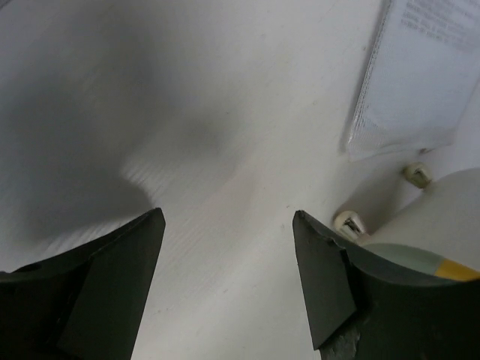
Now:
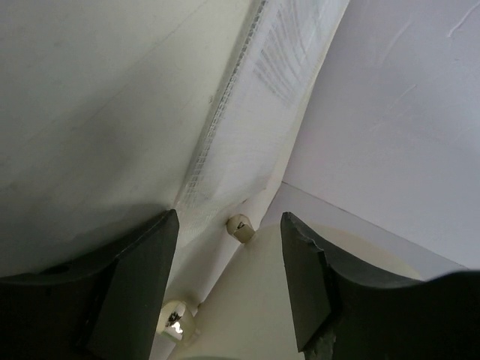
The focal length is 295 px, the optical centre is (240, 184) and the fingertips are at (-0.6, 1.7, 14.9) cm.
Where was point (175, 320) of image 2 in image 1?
[350, 223]
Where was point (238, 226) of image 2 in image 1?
[415, 172]
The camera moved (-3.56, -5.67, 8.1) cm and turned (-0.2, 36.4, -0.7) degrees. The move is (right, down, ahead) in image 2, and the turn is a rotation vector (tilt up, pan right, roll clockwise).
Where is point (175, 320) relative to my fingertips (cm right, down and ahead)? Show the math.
Match in image 1: (350, 223)
Lens distortion: small
With the camera's turn undone = (350, 223) rotated by (0.2, -36.4, 0.7) degrees = (155, 221)
Parallax in y = 221 − 320 = -99 px
Pixels from centre = 221 − 184 = 37 px
Depth = (focal length × move down − pixels from centre × move ahead) ÷ parallax = (295 × (-5.67) − 37 × 8.1) ÷ (-99) = (-1672.65 − 299.7) ÷ (-99) = -1972.35 ÷ (-99) = 19.9 cm
Right of the camera = (x − centre x) × depth ÷ focal length = (175 − 240) × 19.9 ÷ 295 = -4.4 cm
Down from the camera = (y − centre y) × depth ÷ focal length = (320 − 184) × 19.9 ÷ 295 = 9.2 cm
From the fingertips = (right, down, depth) − fingertips = (-4.4, 9.2, 19.9) − (-0.6, 1.7, 14.9) = (-3.8, 7.5, 5.0) cm
Is that point where the fingertips would close? no
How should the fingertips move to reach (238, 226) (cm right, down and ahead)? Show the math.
Match in image 1: (415, 172)
Lens distortion: small
With the camera's turn undone = (415, 172) rotated by (0.2, -36.4, 0.7) degrees = (211, 173)
Parallax in y = 173 − 226 = -53 px
Pixels from centre = 173 − 184 = -11 px
Depth = (focal length × move down − pixels from centre × move ahead) ÷ parallax = (295 × (-5.67) − (-11) × 8.1) ÷ (-53) = (-1672.65 − (-89.1)) ÷ (-53) = -1583.55 ÷ (-53) = 29.9 cm
Right of the camera = (x − centre x) × depth ÷ focal length = (238 − 240) × 29.9 ÷ 295 = -0.2 cm
Down from the camera = (y − centre y) × depth ÷ focal length = (226 − 184) × 29.9 ÷ 295 = 4.3 cm
From the fingertips = (right, down, depth) − fingertips = (-0.2, 4.3, 29.9) − (-0.6, 1.7, 14.9) = (0.4, 2.6, 15.0) cm
Is that point where the fingertips would close? no
